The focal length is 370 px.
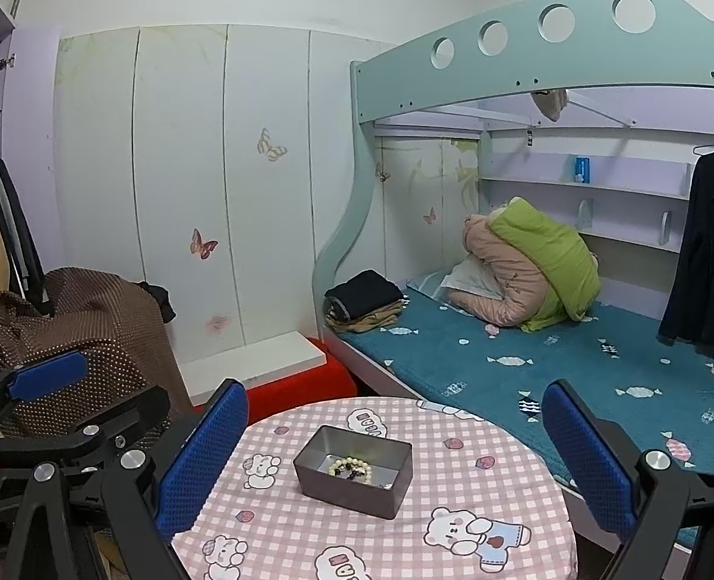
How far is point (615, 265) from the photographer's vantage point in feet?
5.021

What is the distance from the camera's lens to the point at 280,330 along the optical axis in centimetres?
173.9

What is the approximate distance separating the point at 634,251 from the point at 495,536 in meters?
1.650

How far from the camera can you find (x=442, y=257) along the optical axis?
7.001 feet

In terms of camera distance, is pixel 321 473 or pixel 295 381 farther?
pixel 295 381

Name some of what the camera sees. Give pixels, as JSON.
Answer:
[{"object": "bracelets", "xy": [352, 469]}]

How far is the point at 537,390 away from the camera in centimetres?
107.2

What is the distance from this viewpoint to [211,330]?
5.126 ft

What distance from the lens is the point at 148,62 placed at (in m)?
1.119

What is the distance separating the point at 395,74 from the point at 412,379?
46.86 inches

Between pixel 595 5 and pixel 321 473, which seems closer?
pixel 321 473

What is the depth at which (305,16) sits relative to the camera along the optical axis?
4.530ft

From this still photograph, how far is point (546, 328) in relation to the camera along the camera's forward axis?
147.2cm

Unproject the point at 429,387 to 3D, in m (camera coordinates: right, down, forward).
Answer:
(0.237, 0.326, 1.180)

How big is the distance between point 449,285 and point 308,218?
0.740 metres

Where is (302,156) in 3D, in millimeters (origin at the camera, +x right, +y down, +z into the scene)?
(-254, -599, 1580)

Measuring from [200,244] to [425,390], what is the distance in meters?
1.066

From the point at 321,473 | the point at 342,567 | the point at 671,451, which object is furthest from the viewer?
the point at 671,451
